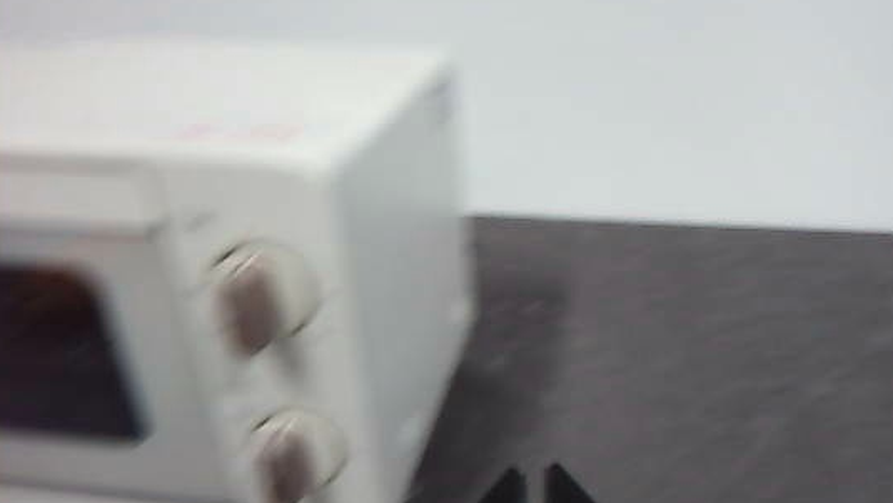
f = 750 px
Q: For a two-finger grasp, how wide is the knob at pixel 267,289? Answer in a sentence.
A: For the knob at pixel 267,289, the width is 0.032 m.
